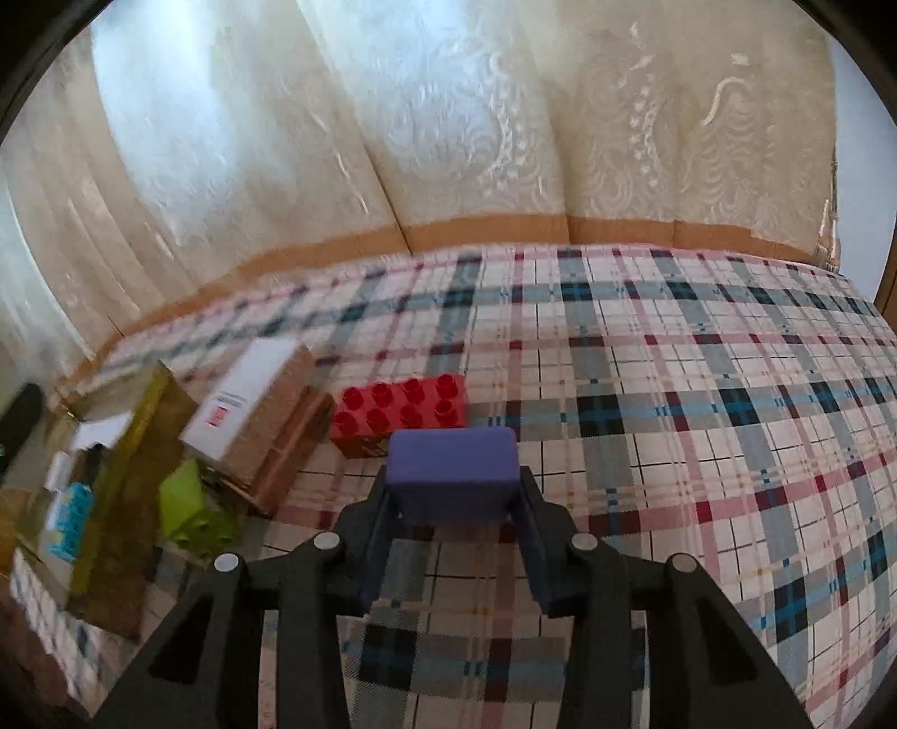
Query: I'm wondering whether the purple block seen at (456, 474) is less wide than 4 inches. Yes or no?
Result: yes
